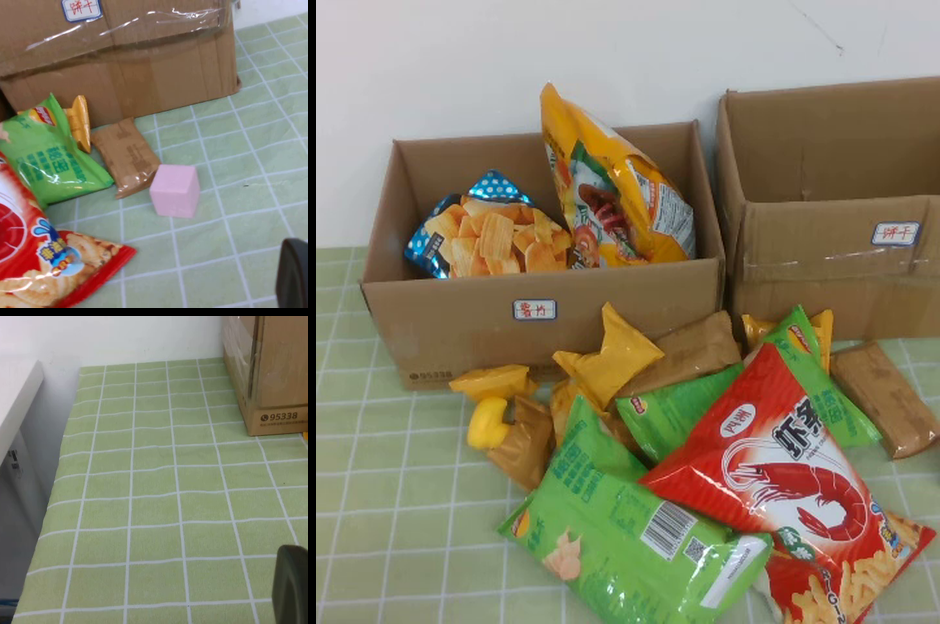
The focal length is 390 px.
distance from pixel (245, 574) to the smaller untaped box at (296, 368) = 209 mm.
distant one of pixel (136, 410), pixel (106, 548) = Pixel (136, 410).
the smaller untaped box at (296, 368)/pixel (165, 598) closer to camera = Pixel (165, 598).
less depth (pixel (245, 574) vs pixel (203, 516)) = Pixel (245, 574).
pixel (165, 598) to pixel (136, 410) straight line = 278 mm.
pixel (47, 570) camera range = 322 mm.
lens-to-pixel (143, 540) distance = 339 mm.
